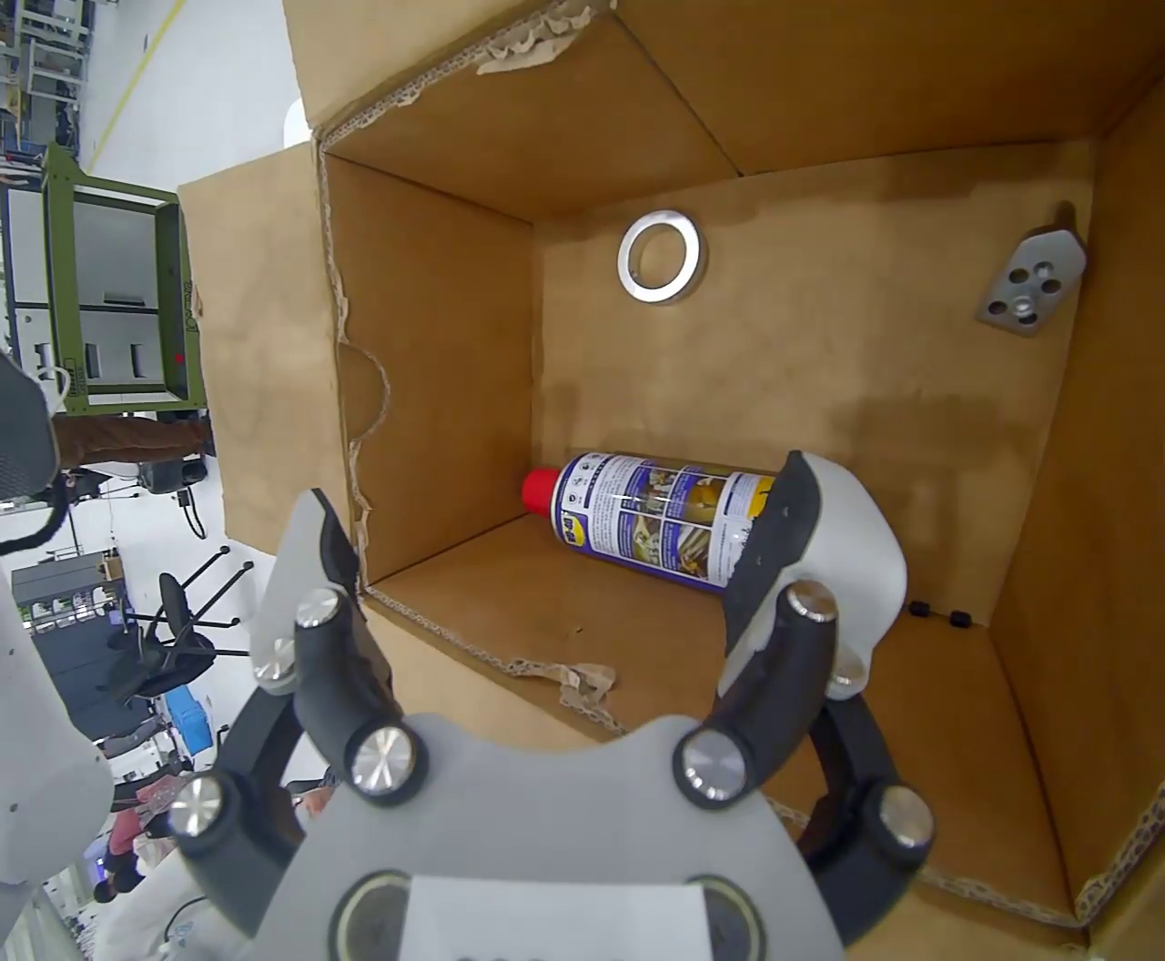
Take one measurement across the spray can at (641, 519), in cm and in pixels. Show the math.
Physical size ~ 6.2 cm
Endpoints: (633, 566), (652, 459)
Size in the image = sqrt((652 - 633)**2 + (566 - 459)**2) = 109 px
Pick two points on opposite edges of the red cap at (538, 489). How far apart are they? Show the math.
Physical size ~ 3.0 cm
Endpoints: (533, 512), (543, 468)
Size in the image = sqrt((543 - 533)**2 + (512 - 468)**2) = 45 px
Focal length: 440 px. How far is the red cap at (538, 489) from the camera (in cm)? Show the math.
Depth = focal length * physical size / size in the image = 440 * 3.0 / 45 = 29.3 cm
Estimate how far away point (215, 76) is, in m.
1.83
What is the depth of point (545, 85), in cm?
14.7
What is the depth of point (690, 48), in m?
0.13
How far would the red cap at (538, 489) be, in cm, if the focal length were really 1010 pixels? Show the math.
Depth = focal length * physical size / size in the image = 1010 * 3.0 / 45 = 67.3 cm
